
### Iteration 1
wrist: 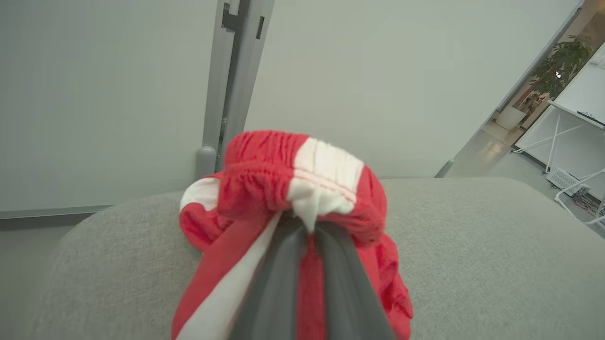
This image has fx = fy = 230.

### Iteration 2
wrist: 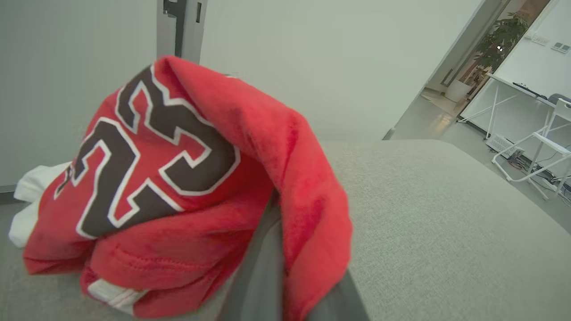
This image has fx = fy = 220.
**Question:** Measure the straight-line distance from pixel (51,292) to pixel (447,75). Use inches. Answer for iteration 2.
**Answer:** 203.1

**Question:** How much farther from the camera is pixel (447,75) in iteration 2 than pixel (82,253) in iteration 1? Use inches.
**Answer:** 146.4

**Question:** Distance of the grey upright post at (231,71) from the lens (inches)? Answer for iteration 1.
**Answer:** 16.5

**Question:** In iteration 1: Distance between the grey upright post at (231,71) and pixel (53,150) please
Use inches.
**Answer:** 13.0

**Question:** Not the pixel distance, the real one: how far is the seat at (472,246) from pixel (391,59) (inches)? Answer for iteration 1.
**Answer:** 16.9

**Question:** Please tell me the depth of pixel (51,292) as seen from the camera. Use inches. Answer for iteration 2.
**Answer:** 5.8

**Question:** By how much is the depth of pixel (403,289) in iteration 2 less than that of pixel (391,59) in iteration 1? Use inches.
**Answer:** 12.2

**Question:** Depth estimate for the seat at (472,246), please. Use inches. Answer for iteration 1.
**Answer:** 11.6

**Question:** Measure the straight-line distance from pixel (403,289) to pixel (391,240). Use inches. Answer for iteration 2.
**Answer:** 2.4

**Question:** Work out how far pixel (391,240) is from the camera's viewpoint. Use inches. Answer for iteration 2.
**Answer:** 10.7

